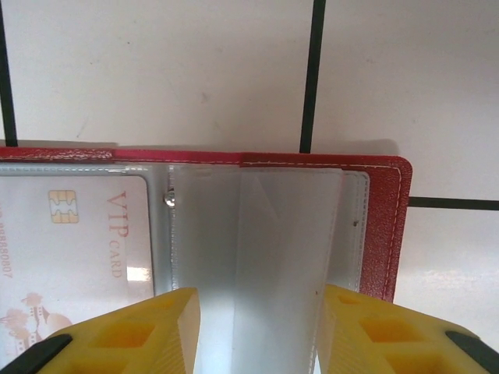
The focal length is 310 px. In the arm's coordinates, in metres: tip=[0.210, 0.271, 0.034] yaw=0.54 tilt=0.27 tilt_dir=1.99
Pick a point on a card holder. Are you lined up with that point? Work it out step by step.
Card holder: at (383, 234)
Going straight down, the gripper lands at: (254, 285)
Error right in the image ≈ 0.046 m
Error up in the image ≈ 0.015 m
Image right, in the arm's axes = (cos(yaw), sin(yaw)) = (cos(0.54), sin(0.54)) = (0.858, 0.514)
Image up, in the arm's axes = (-sin(yaw), cos(yaw)) = (-0.514, 0.858)
Move = error right × image right + error up × image up = 0.046 × (0.858, 0.514) + 0.015 × (-0.514, 0.858) = (0.032, 0.037) m
Goal = tip + move = (0.210, 0.271) + (0.032, 0.037) = (0.242, 0.308) m
Length of the move = √(0.032² + 0.037²) = 0.049 m
Lined up (within 0.02 m)? 0.049 ≥ 0.02, so no
